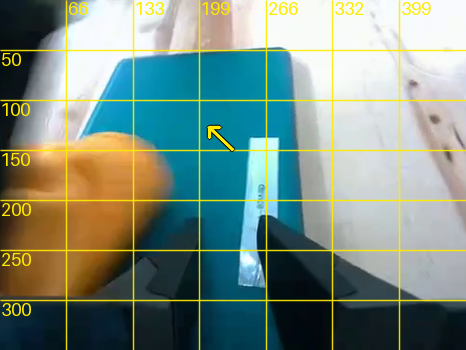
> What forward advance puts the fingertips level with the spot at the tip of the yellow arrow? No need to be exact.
0.05 m.
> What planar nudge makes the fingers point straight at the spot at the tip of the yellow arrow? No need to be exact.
0.01 m to the left and 0.03 m up.
